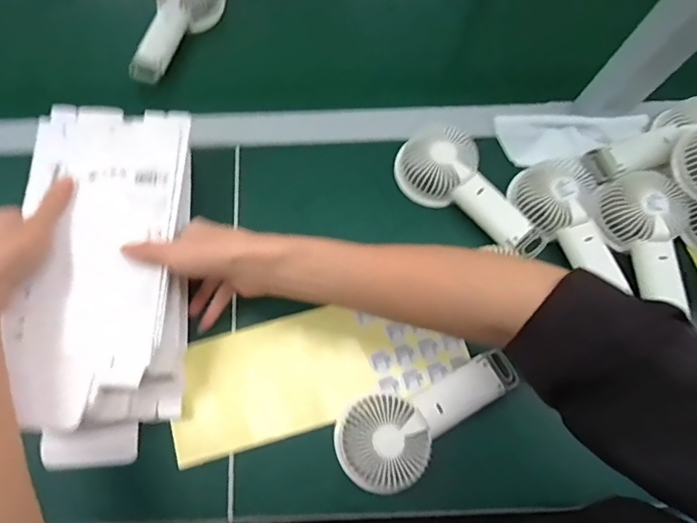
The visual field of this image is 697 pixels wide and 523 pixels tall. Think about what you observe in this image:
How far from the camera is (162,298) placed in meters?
0.418

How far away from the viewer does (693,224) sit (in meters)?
0.527

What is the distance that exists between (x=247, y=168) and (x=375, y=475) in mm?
351

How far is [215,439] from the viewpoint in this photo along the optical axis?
1.494 feet

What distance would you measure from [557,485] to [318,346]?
0.849ft

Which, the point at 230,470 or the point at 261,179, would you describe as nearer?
the point at 230,470

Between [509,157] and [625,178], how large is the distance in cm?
12.1

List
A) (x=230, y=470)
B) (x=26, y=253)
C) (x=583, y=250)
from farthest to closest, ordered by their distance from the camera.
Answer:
(x=583, y=250), (x=230, y=470), (x=26, y=253)

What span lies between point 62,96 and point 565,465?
0.939m

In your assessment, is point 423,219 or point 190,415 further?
point 423,219

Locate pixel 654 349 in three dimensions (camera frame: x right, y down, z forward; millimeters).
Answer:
(180, 52, 298)

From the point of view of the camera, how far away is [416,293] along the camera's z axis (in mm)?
360

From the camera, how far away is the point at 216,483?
447 millimetres

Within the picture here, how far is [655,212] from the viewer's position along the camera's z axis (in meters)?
0.514

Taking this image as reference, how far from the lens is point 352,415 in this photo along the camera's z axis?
17.59 inches

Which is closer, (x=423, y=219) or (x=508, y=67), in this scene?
(x=423, y=219)

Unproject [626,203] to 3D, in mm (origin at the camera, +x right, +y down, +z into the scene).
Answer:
(288, -61, 519)

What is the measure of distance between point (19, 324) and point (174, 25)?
0.406m

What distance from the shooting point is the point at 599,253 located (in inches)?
19.91

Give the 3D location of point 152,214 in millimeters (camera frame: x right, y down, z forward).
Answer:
(-191, -46, 444)

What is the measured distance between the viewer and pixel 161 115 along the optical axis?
0.481 m

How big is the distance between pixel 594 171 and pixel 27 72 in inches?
34.95

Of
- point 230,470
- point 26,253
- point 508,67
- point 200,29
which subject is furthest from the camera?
point 508,67
